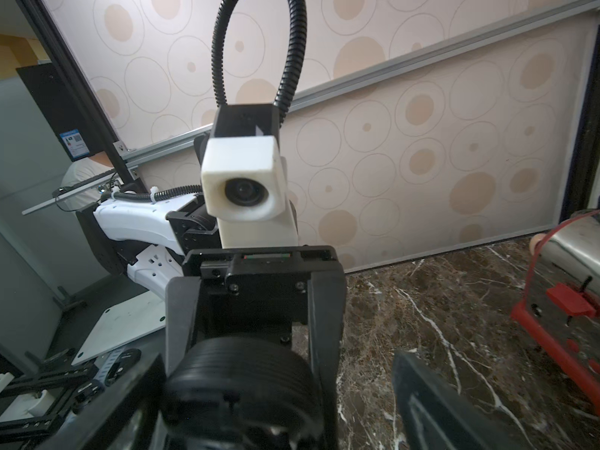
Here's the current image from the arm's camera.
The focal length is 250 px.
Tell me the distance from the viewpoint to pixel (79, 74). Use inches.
19.8 in

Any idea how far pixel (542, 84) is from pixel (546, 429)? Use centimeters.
58.0 cm

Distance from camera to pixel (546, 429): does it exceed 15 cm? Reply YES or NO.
YES

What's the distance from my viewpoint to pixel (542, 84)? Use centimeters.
55.7 cm

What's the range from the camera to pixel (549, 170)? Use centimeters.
64.0 cm

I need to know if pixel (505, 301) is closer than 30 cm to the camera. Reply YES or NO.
NO

